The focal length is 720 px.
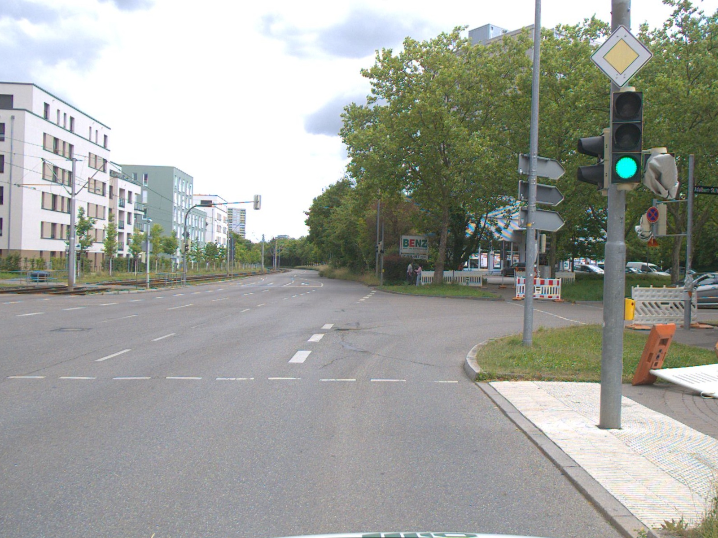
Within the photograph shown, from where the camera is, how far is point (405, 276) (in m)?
52.7

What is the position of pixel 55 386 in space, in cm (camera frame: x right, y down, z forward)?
(-386, 143, 936)

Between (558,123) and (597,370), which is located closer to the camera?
(597,370)

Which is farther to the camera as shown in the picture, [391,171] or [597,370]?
[391,171]

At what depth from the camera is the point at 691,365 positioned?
10.0 meters

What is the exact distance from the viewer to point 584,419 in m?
7.14

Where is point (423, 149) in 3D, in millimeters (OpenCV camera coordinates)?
(3661, -6425, 40670)

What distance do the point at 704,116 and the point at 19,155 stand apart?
61.2m

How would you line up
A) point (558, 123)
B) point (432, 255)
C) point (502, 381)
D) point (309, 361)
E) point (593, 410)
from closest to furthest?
1. point (593, 410)
2. point (502, 381)
3. point (309, 361)
4. point (558, 123)
5. point (432, 255)

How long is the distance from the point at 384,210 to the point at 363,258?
18.3m

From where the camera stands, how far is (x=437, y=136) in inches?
1790

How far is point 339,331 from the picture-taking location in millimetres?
17062

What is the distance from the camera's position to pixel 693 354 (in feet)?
40.4

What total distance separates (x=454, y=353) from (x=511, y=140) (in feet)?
124

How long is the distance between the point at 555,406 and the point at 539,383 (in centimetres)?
171

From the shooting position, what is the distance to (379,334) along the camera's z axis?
1613cm

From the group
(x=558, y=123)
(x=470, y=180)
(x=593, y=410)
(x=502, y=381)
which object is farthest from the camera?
(x=558, y=123)

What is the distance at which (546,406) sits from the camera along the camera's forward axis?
7.95 m

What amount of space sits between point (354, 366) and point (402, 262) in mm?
41326

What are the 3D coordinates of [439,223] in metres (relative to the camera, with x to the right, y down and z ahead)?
(5.10, -2.69, 45.32)

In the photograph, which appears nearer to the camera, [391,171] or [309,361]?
[309,361]

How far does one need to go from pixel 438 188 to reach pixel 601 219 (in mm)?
16764

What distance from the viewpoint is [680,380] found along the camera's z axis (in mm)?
9227
